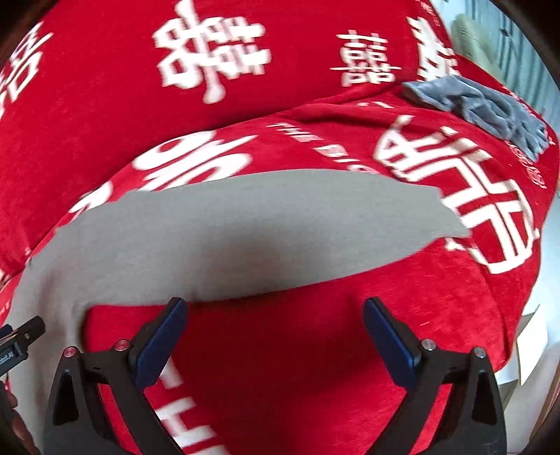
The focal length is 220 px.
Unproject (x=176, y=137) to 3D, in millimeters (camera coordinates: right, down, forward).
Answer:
(-165, -169, 306)

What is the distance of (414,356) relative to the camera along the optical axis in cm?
5.8

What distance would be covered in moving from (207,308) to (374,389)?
4.82 inches

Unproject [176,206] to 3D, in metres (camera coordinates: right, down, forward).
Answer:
(-0.096, -0.031, 0.194)

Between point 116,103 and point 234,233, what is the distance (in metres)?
0.29

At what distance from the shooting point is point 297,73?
31.1cm

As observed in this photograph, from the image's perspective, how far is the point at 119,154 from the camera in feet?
0.88

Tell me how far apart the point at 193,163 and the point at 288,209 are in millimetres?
171

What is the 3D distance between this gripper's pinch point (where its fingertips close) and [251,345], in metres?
0.04

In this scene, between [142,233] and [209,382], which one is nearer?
[209,382]

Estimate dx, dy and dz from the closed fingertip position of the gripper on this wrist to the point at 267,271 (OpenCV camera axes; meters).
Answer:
(-0.007, -0.014, 0.021)

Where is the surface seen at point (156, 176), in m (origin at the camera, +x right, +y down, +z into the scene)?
(-0.170, -0.089, 0.267)

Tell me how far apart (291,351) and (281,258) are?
0.07 meters

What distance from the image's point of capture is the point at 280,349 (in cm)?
12.0

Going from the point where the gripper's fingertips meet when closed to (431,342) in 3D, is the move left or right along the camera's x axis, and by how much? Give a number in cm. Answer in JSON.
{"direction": "right", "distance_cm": 6.2}

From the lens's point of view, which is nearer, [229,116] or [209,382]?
[209,382]

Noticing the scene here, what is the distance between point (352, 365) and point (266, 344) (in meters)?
0.06

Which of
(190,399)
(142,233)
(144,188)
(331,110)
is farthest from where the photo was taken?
(331,110)

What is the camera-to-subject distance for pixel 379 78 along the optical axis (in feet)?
1.13

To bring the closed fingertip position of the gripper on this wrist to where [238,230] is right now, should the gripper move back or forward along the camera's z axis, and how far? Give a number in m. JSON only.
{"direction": "forward", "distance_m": 0.043}

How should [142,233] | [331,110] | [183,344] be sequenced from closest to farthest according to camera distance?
[183,344] < [142,233] < [331,110]

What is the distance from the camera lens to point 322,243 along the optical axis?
0.16 metres

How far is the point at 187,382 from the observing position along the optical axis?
0.11m

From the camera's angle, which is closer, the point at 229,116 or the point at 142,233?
the point at 142,233

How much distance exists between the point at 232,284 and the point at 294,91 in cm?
36.6

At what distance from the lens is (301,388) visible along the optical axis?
0.344 ft

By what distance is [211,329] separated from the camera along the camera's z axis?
130 mm
